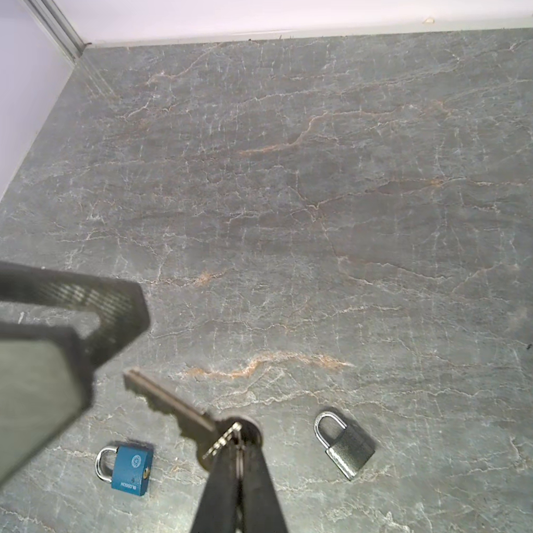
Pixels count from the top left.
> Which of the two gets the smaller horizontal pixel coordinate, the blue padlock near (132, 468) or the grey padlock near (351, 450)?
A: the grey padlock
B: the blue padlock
B: the blue padlock
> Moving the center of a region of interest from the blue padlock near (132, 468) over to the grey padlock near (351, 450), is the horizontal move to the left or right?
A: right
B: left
A: right
